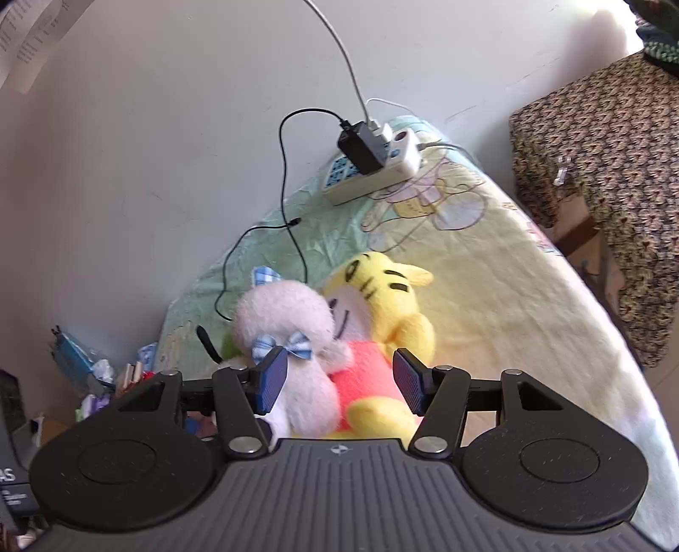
nearer item, the white plush seen at (x=286, y=332) vs point (x=160, y=91)	white plush seen at (x=286, y=332)
point (x=192, y=221) camera distance (meters)	0.643
farther of point (x=403, y=181) and point (x=516, y=223)	point (x=403, y=181)
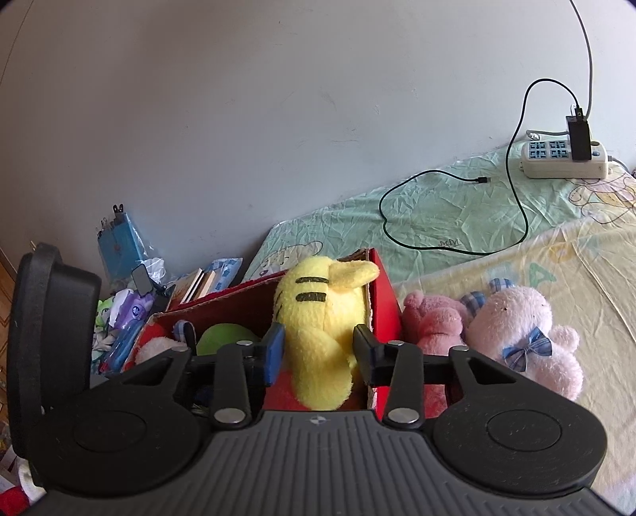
nearer item, point (x=195, y=259) vs the darker pink plush seen at (x=433, y=318)	darker pink plush seen at (x=433, y=318)
the power strip seen at (x=565, y=163) camera distance (meters)	0.333
farther of the blue checked bow seen at (x=540, y=345) and the bed seen at (x=457, y=222)	bed
